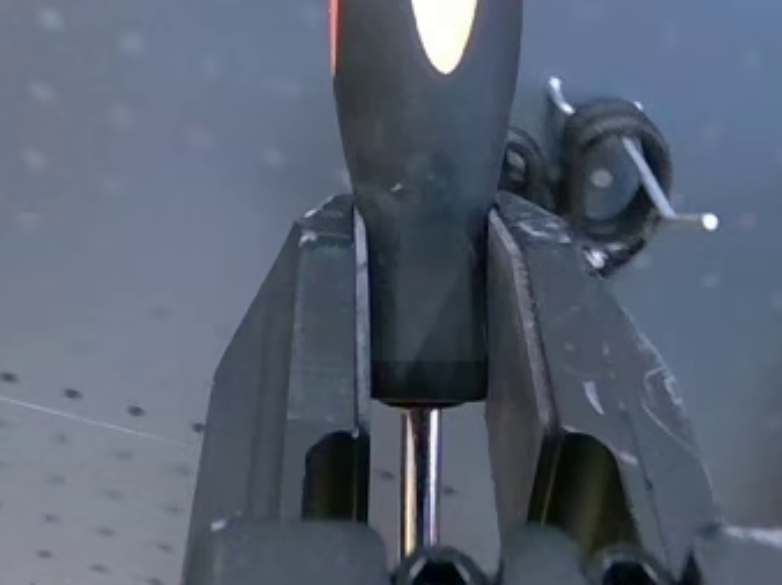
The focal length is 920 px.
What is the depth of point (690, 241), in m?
0.28
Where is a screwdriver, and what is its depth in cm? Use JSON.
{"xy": [419, 63], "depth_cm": 11.0}
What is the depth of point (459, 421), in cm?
31.0
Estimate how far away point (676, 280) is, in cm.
29.3
